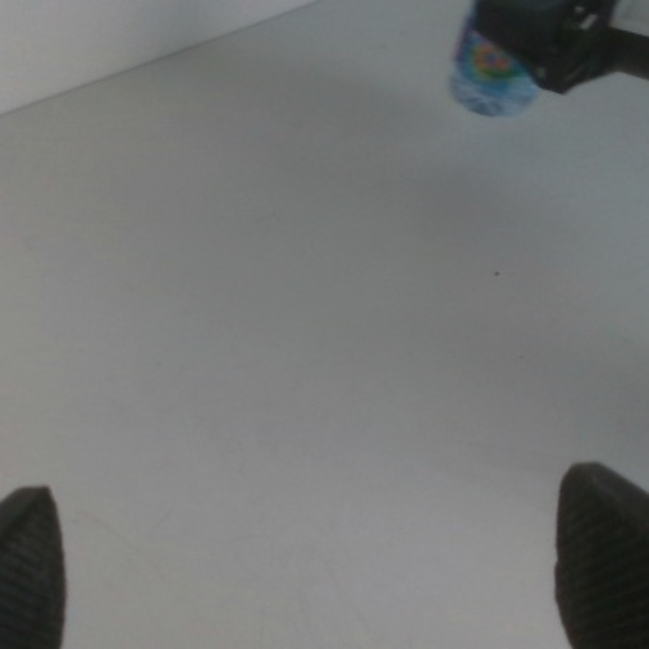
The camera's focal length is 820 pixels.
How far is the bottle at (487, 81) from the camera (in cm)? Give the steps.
Real size ~ 5.4 cm
Edges: (456, 50), (518, 111)
Size in pixels = sqrt((518 - 456)**2 + (111 - 50)**2) = 87 px
Depth = focal length * real size / size in pixels = 820 * 5.4 / 87 = 50.9 cm
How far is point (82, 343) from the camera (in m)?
0.490
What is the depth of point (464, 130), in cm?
64.8
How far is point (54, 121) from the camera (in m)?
0.649
